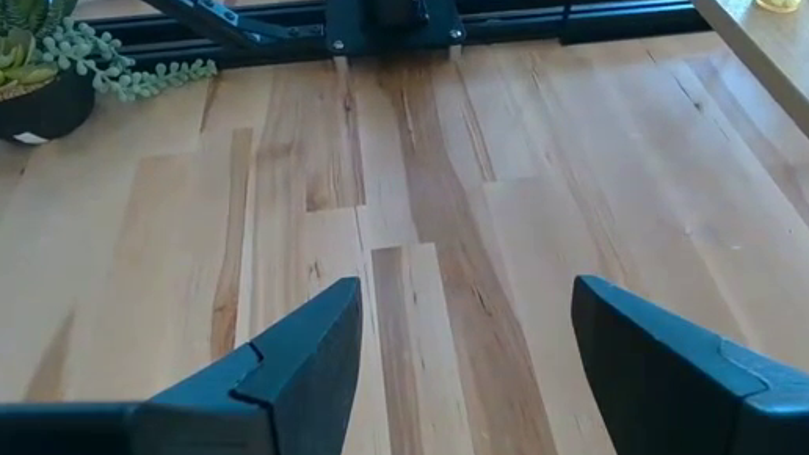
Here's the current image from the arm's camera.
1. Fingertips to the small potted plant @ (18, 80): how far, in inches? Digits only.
16.0
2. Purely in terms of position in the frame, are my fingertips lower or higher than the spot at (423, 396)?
higher
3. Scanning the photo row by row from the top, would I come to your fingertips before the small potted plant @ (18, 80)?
no
